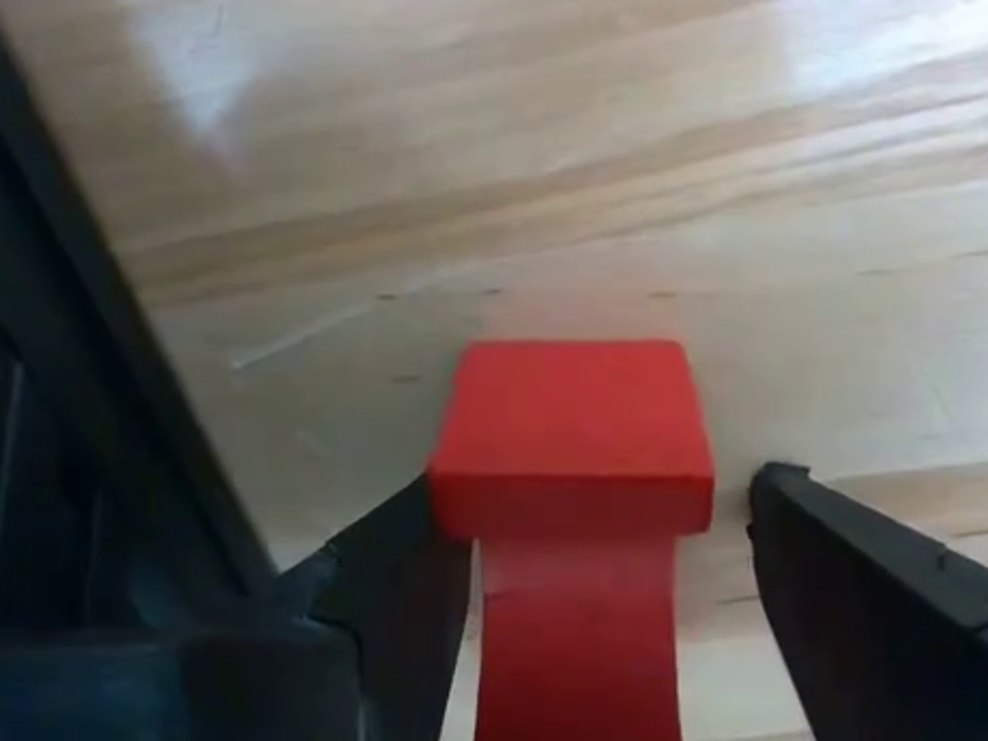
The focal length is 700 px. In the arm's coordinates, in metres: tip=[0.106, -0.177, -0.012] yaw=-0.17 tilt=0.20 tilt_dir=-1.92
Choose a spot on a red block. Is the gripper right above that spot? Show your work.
Red block: at (570, 469)
Spot straight below the gripper: (613, 486)
Gap right in the picture ≈ -0.007 m
Gap up in the picture ≈ 0.025 m
Picture right, in the arm's axes = (cos(yaw), sin(yaw)) = (cos(-0.17), sin(-0.17)) = (0.986, -0.169)
Picture up, in the arm's axes = (-sin(yaw), cos(yaw)) = (0.169, 0.986)
Move = gap right × picture right + gap up × picture up = -0.007 × (0.986, -0.169) + 0.025 × (0.169, 0.986) = (-0.003, 0.026) m
Goal = tip + move = (0.106, -0.177) + (-0.003, 0.026) = (0.103, -0.151) m
Distance to move = √((-0.003)² + 0.026²) = 0.026 m
Lined up (within 0.02 m)? 0.026 ≥ 0.02, so no
